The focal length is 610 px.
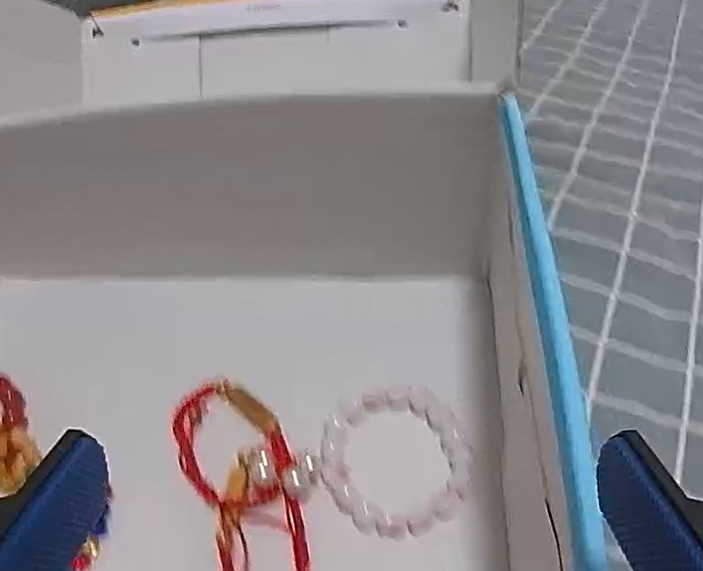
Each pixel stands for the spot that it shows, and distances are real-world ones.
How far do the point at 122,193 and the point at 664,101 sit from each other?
44.8cm

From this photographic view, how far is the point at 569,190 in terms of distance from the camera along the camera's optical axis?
1.276ft

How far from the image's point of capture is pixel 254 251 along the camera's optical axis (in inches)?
13.06

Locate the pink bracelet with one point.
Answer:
(398,464)

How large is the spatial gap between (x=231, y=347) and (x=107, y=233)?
3.89 inches

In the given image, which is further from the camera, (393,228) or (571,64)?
(571,64)

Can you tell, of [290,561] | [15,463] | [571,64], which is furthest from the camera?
[571,64]

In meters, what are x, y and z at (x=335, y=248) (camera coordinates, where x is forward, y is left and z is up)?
(0.326, 0.008, 0.020)

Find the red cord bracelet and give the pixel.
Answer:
(244,518)

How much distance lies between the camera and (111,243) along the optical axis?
33.6 centimetres

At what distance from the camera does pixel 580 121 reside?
45.6 cm

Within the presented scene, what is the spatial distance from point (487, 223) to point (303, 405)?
0.129 m

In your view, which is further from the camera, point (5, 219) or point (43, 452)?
point (5, 219)

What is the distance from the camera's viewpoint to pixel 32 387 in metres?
0.308

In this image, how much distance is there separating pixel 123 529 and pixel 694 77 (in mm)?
602

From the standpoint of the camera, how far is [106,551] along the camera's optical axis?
0.801ft

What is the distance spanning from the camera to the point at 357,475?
261 mm

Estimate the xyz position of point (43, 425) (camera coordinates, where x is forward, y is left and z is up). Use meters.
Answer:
(0.291, 0.164, -0.075)

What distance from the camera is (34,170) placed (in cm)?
29.7
